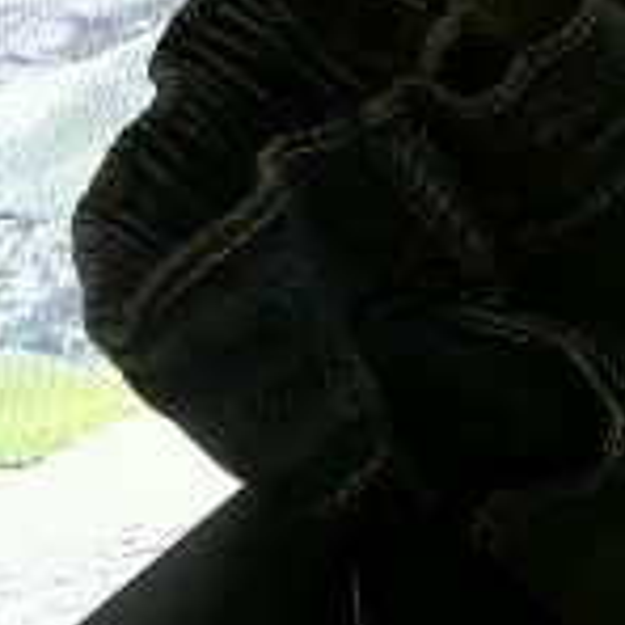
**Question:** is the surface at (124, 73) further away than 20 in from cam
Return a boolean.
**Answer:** false

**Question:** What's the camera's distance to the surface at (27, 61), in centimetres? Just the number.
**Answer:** 20.4

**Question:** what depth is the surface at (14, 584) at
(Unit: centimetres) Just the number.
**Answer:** 21.3

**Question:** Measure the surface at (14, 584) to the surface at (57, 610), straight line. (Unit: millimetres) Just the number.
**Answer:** 11

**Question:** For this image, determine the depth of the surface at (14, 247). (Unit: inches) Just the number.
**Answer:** 8.1

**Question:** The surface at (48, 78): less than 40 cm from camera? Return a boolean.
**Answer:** true

